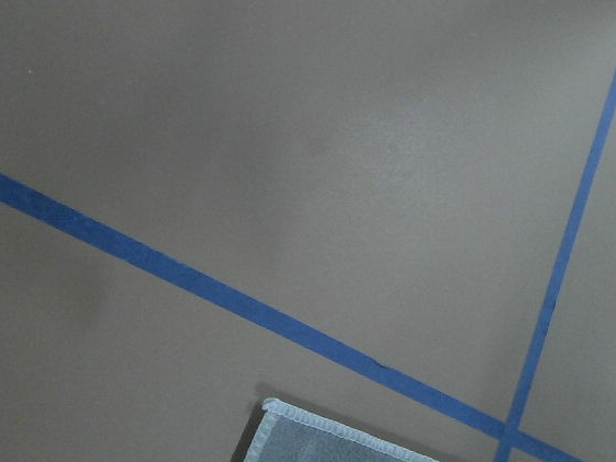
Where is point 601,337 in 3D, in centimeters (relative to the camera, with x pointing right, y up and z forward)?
(19.0, -6.9, 32.8)

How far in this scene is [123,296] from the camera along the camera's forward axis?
221 millimetres

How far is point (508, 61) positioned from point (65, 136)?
0.834 feet

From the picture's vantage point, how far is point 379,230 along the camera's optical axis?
0.27 meters

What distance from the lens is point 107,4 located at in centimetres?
22.5

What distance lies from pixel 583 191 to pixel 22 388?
0.33m

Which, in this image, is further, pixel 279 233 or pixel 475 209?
pixel 475 209

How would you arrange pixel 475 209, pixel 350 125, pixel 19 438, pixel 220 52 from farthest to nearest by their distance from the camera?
pixel 475 209 → pixel 350 125 → pixel 220 52 → pixel 19 438

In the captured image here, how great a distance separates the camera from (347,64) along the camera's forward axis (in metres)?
0.27

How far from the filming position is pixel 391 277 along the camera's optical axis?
0.27 meters

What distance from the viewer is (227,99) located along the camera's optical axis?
9.57 inches

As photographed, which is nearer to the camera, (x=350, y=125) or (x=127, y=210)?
(x=127, y=210)

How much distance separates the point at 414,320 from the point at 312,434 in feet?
0.26

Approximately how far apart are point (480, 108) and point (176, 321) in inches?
8.29

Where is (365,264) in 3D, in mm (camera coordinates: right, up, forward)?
(30, -18, 267)

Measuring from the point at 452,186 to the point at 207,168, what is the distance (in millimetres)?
140

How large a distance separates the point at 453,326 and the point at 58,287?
20.2 centimetres

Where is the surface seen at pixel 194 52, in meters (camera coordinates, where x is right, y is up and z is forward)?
(-0.054, 0.084, 0.238)

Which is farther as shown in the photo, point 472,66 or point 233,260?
point 472,66

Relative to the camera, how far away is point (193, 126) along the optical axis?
23.6 cm

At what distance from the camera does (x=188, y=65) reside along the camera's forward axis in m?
0.24

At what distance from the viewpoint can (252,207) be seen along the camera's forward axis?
0.25m

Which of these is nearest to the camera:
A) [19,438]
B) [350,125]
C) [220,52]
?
[19,438]
